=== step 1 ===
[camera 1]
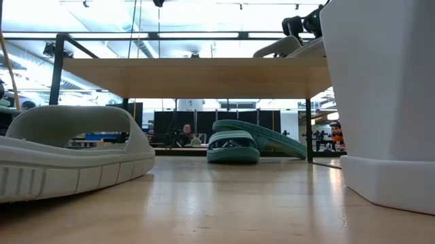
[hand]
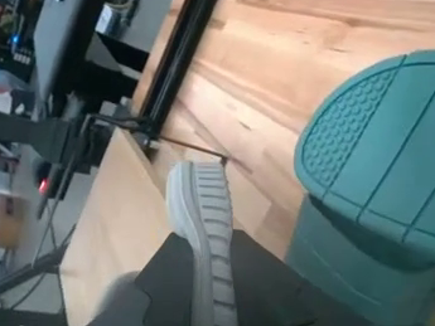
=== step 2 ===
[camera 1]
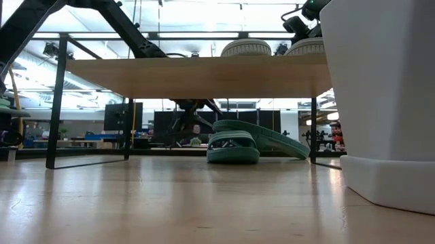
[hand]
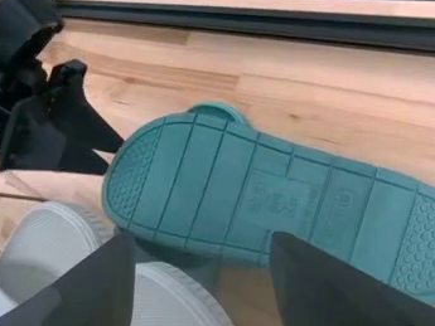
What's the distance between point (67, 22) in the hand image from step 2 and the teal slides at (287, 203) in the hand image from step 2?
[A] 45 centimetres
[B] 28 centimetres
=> A
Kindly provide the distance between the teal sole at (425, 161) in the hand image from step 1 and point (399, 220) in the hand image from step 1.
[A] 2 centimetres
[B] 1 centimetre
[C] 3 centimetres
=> C
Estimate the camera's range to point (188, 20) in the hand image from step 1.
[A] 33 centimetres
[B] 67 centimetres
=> B
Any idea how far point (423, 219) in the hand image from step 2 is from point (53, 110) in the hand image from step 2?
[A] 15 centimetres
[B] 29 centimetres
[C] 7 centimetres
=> B
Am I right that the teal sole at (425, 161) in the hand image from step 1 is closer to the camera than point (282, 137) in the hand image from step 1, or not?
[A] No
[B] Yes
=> B
